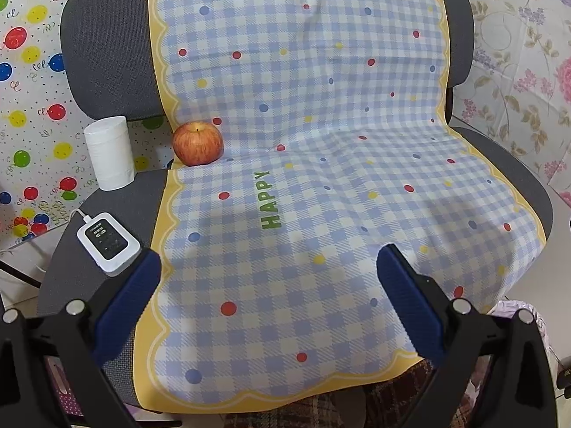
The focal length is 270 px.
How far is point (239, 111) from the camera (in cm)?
44.1
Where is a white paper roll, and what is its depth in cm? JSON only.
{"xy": [107, 139], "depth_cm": 35.0}
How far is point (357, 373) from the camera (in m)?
0.191
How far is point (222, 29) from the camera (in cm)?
35.8
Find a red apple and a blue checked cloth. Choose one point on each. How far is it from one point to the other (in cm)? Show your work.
Red apple: at (197, 141), depth ≈ 40.4 cm
Blue checked cloth: at (316, 62), depth ≈ 41.7 cm
Difference in the image plane ≈ 23.3 cm
Depth difference = 41.7 - 40.4 = 1.3 cm
Straight-line distance = sqrt(difference in the image plane^2 + depth difference^2) = sqrt(23.3^2 + 1.3^2) = 23.3 cm
